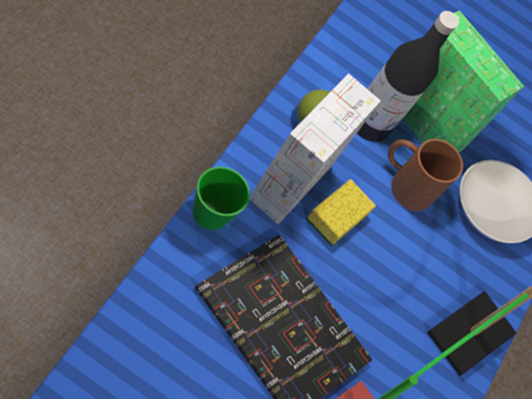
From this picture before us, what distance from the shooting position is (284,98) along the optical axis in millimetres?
1706

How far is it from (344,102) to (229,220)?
24.7 centimetres

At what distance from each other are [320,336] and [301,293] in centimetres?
7.2

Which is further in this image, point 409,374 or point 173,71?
point 173,71

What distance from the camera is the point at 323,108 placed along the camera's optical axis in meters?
1.457

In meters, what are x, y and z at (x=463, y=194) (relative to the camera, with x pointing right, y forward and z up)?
(0.332, 1.709, 0.009)

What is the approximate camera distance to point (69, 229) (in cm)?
237.5

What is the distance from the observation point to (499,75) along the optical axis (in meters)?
1.581

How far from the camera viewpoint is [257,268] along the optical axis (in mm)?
1539

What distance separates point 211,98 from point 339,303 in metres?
1.193

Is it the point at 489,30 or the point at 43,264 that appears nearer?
the point at 489,30

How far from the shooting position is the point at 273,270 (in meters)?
1.545

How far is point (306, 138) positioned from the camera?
1.425 metres

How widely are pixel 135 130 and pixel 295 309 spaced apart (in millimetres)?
1134

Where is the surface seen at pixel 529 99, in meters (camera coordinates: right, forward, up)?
(0.485, 1.870, 0.184)

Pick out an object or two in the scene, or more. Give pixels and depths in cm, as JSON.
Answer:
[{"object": "cup", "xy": [219, 197], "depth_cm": 157.3}, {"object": "sponge", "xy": [341, 212], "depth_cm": 159.6}]

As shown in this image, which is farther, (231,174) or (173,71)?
(173,71)

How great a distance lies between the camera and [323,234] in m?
1.602
